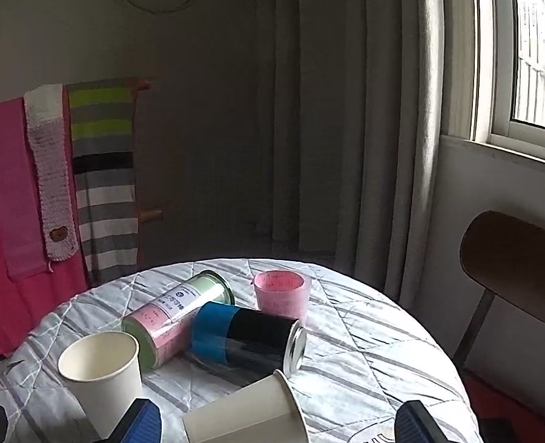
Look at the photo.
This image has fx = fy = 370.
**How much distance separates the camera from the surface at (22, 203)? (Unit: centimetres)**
99.5 centimetres

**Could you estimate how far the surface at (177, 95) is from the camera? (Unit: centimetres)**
149.5 centimetres

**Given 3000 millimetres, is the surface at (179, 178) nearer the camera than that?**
yes

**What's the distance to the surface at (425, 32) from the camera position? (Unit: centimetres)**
76.0 centimetres

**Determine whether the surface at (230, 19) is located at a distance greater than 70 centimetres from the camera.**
yes

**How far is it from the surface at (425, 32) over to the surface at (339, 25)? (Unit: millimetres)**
347 millimetres

